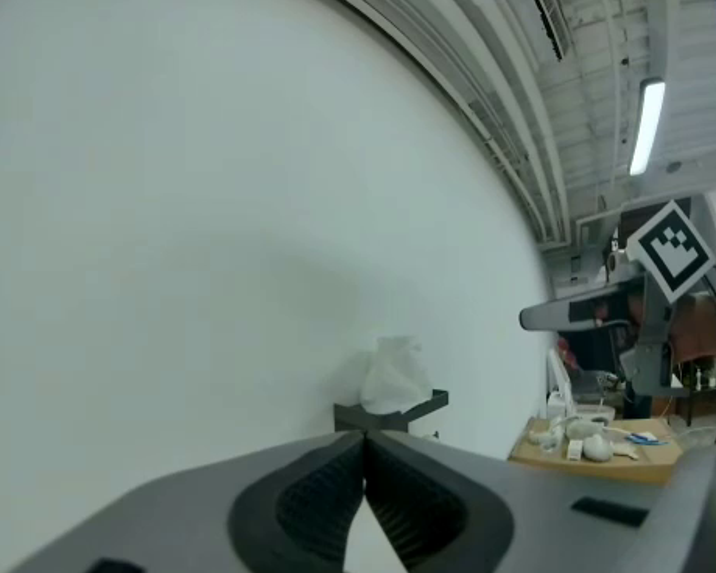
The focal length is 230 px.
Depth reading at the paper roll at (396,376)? 12.0 inches.
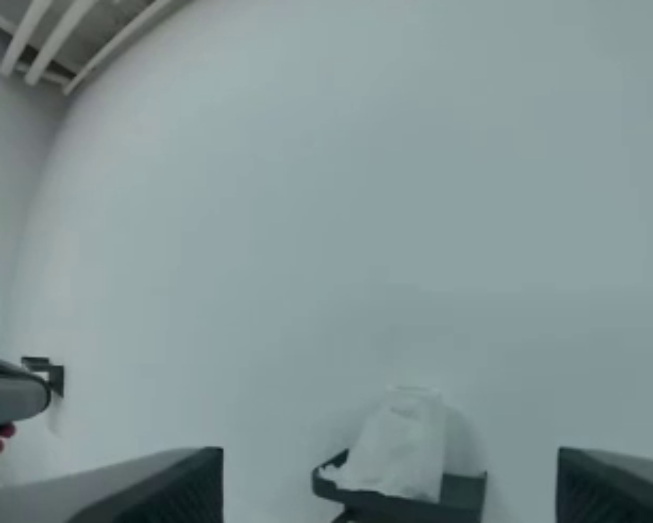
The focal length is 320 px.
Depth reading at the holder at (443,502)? 8.5 inches.
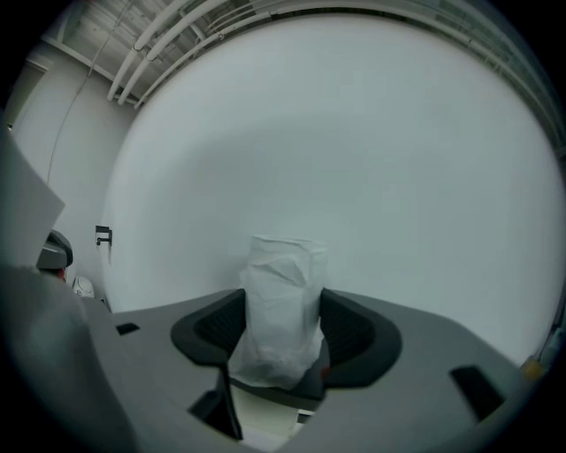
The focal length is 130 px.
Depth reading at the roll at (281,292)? 3.1 inches.
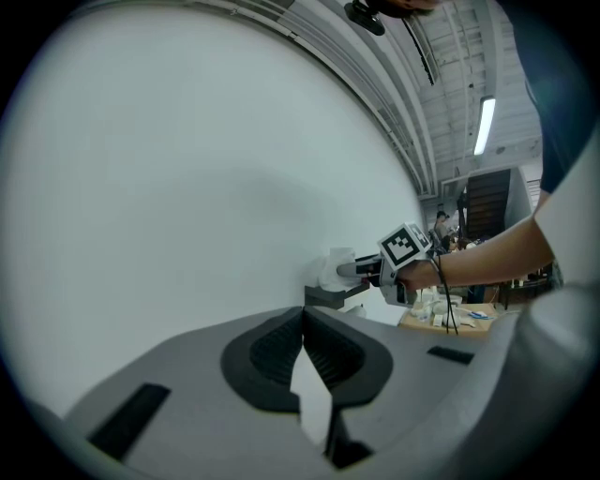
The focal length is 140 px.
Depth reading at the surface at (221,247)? 8.9 inches.
